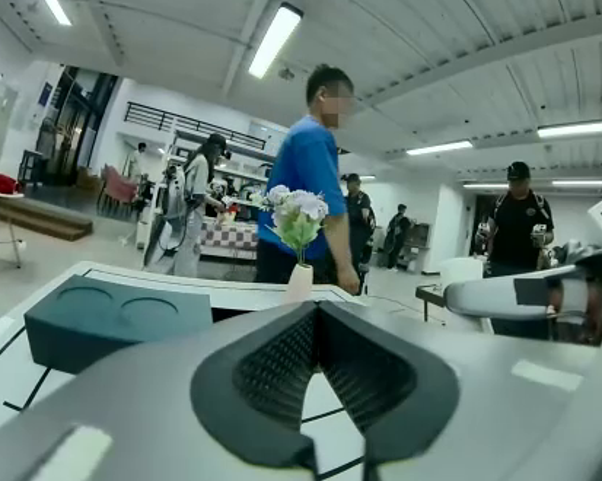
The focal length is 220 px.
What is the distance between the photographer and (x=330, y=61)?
2115 millimetres

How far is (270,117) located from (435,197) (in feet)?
13.620

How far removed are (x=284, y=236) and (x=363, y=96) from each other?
3.235m

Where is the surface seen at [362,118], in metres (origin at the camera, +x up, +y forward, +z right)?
(2.158, 3.428, 1.086)

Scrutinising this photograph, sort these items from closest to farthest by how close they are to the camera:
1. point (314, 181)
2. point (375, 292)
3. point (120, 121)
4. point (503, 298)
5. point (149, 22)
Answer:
point (503, 298)
point (314, 181)
point (149, 22)
point (375, 292)
point (120, 121)

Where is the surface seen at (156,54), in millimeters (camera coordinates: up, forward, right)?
(2680, 2297, -2304)

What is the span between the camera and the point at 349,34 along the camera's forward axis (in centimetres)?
159.0

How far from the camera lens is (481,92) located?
5.961 ft

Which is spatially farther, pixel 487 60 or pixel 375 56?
pixel 375 56

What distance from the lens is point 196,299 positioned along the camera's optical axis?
1.211 feet

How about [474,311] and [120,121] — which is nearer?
[474,311]

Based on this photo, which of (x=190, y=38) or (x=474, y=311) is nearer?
(x=474, y=311)

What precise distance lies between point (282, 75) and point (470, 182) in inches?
207.75

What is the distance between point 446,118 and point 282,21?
9.541 ft

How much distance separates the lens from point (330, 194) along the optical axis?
2.293ft

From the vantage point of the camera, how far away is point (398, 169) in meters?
5.064

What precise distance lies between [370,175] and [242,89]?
371.3 centimetres

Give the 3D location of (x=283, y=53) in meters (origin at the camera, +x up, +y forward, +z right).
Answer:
(2.265, 2.093, -0.263)

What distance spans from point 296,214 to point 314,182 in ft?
0.879

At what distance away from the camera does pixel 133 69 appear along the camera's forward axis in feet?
8.341

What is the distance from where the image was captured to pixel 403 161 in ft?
14.884

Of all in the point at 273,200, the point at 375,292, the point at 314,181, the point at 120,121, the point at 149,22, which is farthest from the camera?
the point at 120,121

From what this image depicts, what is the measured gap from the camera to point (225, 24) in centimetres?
166.9
